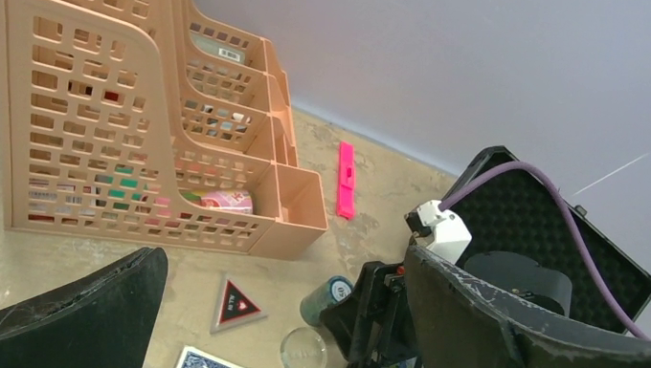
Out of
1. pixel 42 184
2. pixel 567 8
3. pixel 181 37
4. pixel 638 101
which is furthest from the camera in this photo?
pixel 638 101

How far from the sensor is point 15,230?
0.382 m

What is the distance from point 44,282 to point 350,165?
1.516 feet

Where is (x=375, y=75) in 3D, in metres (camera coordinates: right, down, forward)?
(0.084, -0.182, 0.701)

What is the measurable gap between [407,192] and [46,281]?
0.568 meters

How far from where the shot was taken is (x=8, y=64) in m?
0.236

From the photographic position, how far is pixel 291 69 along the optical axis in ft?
2.239

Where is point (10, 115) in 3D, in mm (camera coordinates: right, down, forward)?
(-217, -47, 269)

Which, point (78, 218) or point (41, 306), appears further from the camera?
point (78, 218)

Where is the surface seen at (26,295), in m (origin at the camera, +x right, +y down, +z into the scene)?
(-0.275, 0.103, 0.360)

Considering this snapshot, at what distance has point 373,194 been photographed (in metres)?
0.703

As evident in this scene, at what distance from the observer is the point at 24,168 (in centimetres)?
31.5

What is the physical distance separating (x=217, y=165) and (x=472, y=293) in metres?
0.419

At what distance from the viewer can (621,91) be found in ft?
2.441

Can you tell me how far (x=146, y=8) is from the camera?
1.014 ft

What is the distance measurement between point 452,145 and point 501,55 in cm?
21.2

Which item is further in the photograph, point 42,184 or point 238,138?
point 238,138

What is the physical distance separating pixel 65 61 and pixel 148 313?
201mm

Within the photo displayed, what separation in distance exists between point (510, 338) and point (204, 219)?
1.286ft

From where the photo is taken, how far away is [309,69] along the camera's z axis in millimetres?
684

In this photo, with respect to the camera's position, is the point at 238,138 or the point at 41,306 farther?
the point at 238,138

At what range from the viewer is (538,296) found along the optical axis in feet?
0.901

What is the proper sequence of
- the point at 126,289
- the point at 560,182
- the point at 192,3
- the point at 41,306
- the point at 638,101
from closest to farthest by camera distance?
the point at 41,306, the point at 126,289, the point at 192,3, the point at 638,101, the point at 560,182
